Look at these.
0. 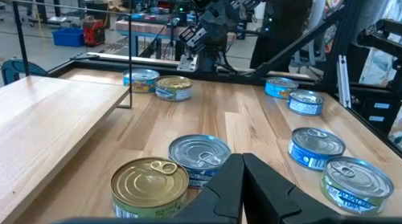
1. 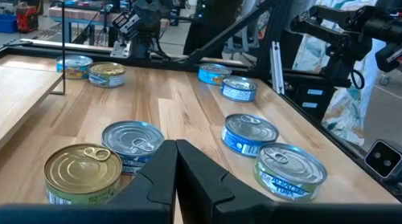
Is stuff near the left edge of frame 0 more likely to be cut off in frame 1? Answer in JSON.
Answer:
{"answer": "yes"}
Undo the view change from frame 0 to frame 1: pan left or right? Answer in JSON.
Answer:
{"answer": "left"}
